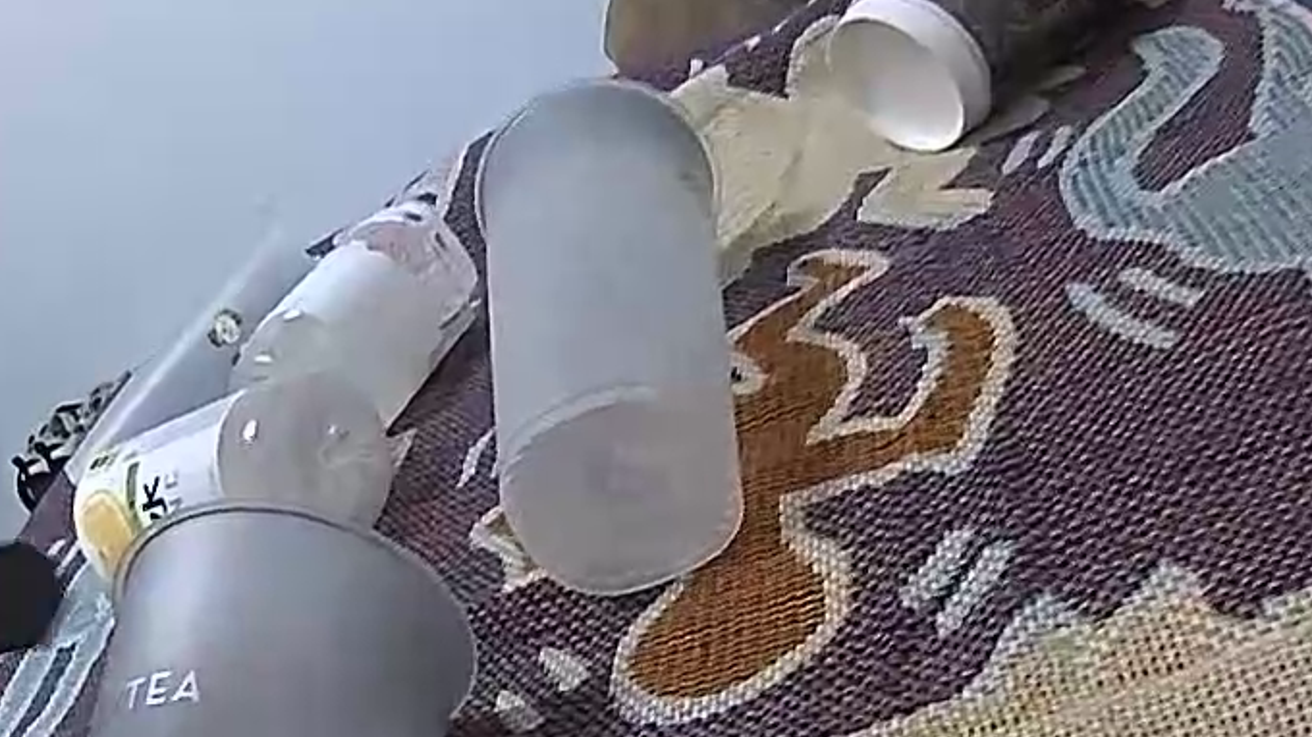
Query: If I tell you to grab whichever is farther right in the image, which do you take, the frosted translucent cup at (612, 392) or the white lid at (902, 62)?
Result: The white lid
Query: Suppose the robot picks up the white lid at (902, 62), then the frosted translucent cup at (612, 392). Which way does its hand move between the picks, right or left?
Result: Left
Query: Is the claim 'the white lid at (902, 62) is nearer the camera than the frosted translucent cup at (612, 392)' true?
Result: No
